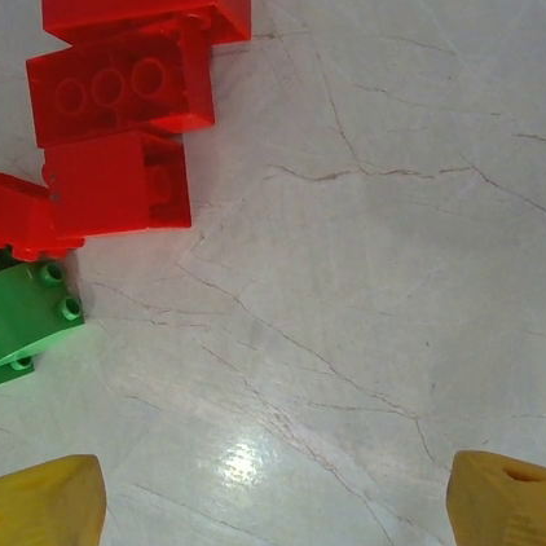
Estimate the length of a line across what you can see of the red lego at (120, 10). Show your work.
True span: about 6.9 cm
Opposite edges: (43, 10), (250, 10)
Span in the image = 250 - 43 = 207 px
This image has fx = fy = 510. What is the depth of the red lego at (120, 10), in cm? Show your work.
Depth = focal length * true span / span in the image = 510 * 6.9 / 207 = 17.0 cm
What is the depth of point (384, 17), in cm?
16.5
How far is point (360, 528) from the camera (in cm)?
18.8
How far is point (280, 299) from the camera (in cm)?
18.7
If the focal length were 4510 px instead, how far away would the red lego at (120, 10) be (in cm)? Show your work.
Depth = focal length * true span / span in the image = 4510 * 6.9 / 207 = 150.3 cm
